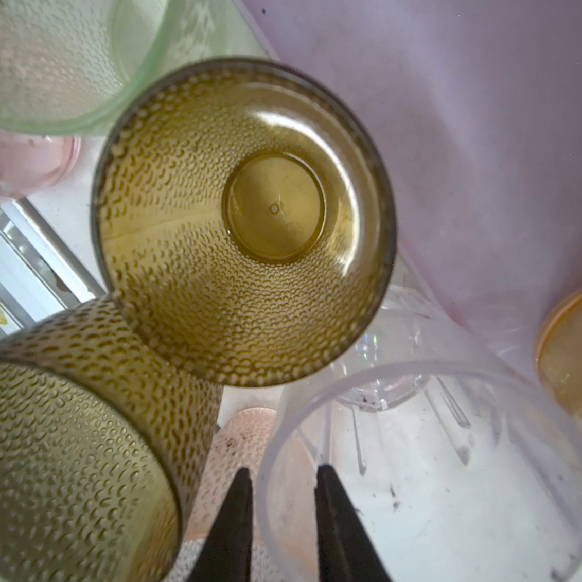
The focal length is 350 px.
**Tell the distance of the fingers tips to the pale lilac tray at <575, 115>.**
6.4 in, roughly.

